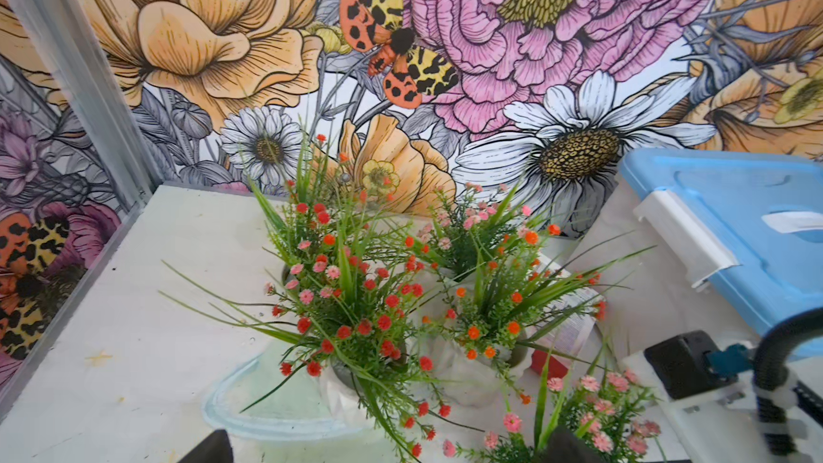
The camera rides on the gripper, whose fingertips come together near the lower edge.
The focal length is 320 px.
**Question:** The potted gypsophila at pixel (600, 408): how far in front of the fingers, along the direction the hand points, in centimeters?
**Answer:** ~8.9 centimeters.

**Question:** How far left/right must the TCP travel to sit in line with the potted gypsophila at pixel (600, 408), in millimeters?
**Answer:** 140 millimeters to the right.

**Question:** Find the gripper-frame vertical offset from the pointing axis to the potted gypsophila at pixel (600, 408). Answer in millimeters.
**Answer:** 88 millimeters down.

